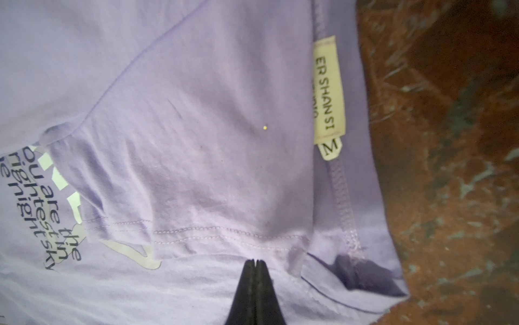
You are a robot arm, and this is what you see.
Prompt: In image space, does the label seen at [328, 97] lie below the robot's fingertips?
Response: No.

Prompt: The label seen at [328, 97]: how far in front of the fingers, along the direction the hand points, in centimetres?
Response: Estimated 2.3 centimetres.

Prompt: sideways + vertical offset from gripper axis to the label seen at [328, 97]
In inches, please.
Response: Shift 1.4 inches to the right and 3.0 inches up.

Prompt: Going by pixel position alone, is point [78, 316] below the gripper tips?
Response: Yes.

